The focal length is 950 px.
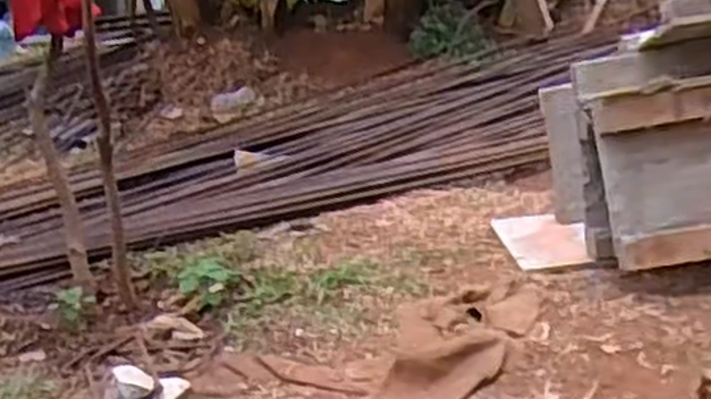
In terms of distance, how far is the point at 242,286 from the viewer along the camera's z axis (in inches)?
69.74

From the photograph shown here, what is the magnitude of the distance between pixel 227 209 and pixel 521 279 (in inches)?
29.05

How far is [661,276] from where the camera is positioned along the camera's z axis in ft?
5.595

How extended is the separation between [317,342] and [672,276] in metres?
0.619

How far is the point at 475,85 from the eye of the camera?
2808 mm

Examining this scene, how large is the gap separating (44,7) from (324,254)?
0.738 metres

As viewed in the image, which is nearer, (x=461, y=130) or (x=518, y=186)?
(x=518, y=186)

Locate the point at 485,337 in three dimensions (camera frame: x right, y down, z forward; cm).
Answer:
(19.0, 20.5, 144.6)

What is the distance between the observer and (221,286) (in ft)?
5.770

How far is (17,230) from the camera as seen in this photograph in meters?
2.033

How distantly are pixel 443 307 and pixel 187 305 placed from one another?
475mm

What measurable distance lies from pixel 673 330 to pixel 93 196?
1.088 meters

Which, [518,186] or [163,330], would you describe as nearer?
[163,330]

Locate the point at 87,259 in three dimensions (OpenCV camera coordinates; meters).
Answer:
(-0.518, 0.117, 1.799)

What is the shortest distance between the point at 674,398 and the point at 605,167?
0.467m

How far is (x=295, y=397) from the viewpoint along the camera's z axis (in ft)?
4.670

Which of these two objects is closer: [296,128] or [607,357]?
[607,357]

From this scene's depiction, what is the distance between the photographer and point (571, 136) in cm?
176.8

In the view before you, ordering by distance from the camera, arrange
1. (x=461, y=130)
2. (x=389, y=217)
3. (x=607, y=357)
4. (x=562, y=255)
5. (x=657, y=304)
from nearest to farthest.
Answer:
(x=607, y=357) → (x=657, y=304) → (x=562, y=255) → (x=389, y=217) → (x=461, y=130)

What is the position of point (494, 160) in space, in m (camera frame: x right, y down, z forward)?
(0.347, -0.098, 2.473)

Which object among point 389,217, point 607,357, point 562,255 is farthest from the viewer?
point 389,217

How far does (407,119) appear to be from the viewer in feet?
8.701

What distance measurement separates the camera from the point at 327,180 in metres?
2.343
